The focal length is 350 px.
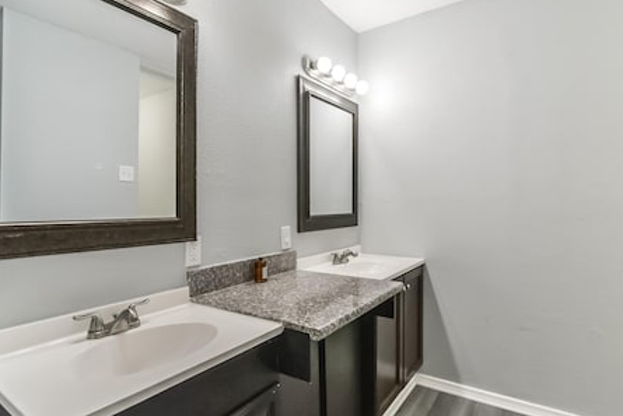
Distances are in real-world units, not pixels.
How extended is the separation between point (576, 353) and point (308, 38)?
2.35 meters

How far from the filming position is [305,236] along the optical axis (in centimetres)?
210

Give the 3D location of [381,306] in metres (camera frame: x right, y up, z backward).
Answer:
(0.31, -0.44, -1.59)

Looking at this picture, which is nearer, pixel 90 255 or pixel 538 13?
pixel 90 255

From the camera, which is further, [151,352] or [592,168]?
[592,168]

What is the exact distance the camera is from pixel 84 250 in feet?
3.55

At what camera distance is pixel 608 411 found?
6.20 feet

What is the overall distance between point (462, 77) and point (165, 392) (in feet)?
7.51

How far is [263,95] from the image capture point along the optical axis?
177cm

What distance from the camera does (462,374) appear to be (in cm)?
226

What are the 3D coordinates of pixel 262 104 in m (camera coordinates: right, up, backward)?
(-0.25, 0.53, -1.76)

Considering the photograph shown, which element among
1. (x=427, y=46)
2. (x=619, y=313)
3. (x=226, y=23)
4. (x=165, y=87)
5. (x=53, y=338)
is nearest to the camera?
(x=53, y=338)

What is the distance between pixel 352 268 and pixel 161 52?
1.55m

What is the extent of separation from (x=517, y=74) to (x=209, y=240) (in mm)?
1975

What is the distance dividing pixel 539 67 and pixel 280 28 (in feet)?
4.88

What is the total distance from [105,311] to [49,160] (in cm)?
50

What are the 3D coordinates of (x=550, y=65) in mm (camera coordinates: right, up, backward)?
(1346, 806, -1964)

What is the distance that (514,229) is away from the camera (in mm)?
2087

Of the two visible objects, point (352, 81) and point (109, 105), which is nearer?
point (109, 105)

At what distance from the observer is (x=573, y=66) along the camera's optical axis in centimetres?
191

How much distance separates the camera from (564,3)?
1924mm

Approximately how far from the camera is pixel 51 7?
1024 mm

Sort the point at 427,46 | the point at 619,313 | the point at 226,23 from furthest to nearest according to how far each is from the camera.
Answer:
1. the point at 427,46
2. the point at 619,313
3. the point at 226,23
